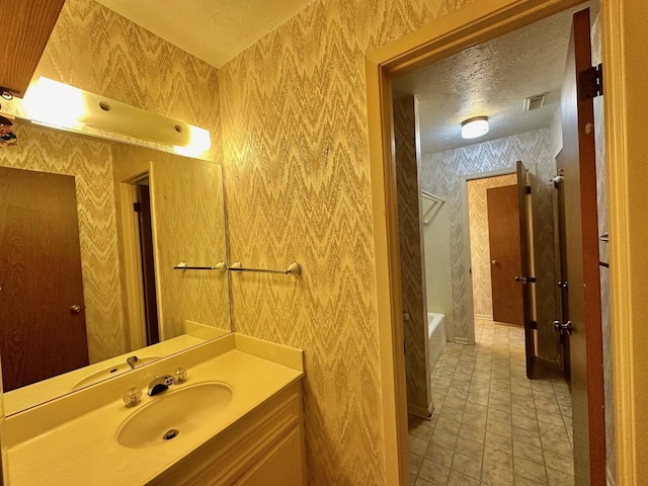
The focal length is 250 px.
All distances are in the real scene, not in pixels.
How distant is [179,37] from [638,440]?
2201mm

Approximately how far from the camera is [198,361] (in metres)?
1.33

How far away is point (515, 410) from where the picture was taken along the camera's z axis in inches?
76.8

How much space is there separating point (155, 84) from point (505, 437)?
2.96 m

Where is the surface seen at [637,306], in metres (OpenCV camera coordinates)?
(0.75, 0.15, 0.60)

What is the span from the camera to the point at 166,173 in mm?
1296

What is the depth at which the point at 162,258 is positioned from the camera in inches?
50.2

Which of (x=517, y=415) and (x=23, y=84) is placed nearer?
(x=23, y=84)

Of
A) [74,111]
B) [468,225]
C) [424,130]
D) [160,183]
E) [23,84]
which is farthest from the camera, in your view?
[468,225]

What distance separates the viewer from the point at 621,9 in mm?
597

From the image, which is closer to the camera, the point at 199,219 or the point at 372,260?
the point at 372,260

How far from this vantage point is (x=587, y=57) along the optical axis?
0.77 m

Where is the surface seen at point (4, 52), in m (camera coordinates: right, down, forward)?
(-0.79, -0.47, 0.63)

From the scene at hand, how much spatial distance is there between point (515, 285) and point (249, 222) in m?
3.96

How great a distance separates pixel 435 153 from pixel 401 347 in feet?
9.79

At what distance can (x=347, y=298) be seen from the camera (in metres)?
1.08

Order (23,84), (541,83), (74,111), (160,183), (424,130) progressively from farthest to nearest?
(424,130)
(541,83)
(160,183)
(74,111)
(23,84)

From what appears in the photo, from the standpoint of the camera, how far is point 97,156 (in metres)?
1.06

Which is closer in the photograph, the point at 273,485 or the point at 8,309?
the point at 8,309

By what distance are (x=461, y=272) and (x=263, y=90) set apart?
2.95 meters

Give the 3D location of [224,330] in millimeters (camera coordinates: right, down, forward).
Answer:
(-585, 514, 1485)

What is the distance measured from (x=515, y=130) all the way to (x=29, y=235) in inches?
146

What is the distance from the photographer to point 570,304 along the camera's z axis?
1.23 meters
